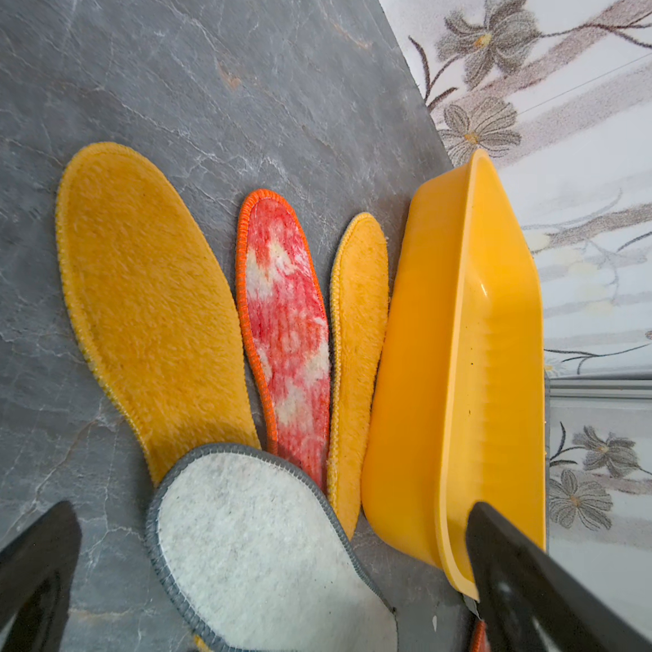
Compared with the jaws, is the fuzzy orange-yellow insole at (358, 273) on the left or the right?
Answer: Right, that's it.
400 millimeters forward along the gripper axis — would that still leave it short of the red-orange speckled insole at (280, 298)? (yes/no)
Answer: no
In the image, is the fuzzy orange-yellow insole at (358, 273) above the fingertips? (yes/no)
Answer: Yes.
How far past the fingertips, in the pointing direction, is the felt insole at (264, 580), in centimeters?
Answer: About 4.6 centimeters.
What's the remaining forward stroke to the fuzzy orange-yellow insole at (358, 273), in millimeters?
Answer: Close to 218 millimeters.
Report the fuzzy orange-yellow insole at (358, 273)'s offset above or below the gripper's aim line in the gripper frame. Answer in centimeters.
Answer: Move 2.4 centimeters down.
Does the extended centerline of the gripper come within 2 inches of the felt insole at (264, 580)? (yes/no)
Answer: no
